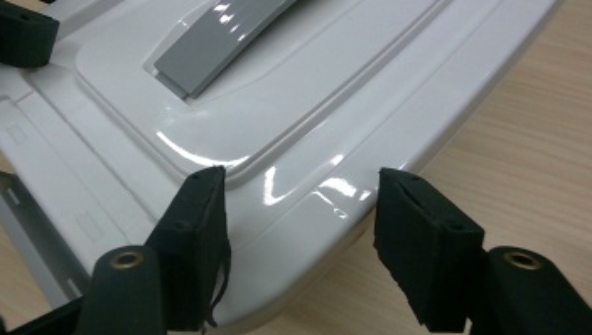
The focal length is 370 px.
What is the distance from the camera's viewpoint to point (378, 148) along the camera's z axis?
3.90 inches

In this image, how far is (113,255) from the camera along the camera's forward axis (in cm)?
6.0

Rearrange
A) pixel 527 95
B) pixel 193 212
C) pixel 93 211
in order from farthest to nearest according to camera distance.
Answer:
pixel 527 95, pixel 93 211, pixel 193 212

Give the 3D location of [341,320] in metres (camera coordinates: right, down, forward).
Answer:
(0.026, 0.090, 0.216)

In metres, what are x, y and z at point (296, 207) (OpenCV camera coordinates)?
(0.000, 0.010, 0.091)

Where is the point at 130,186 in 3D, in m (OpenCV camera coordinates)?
(-0.046, 0.005, 0.100)

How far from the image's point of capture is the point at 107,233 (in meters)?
0.092

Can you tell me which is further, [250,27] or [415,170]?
[250,27]

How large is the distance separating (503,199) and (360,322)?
0.427 ft

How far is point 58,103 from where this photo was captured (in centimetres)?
12.4

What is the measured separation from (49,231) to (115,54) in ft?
0.232

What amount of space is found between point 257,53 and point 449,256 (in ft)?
0.300

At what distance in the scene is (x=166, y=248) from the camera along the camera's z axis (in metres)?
0.065

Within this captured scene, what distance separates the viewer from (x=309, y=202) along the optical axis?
0.301 ft

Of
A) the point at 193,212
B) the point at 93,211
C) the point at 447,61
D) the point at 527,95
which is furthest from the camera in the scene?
the point at 527,95

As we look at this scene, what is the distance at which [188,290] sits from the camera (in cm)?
6.6

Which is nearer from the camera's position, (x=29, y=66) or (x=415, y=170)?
(x=415, y=170)

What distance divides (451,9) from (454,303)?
0.361 feet

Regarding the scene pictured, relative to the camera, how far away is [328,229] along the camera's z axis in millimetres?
88

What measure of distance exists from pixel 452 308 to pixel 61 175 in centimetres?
10.5

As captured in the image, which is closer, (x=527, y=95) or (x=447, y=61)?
(x=447, y=61)

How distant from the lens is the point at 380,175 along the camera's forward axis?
90 mm

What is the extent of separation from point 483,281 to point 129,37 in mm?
150
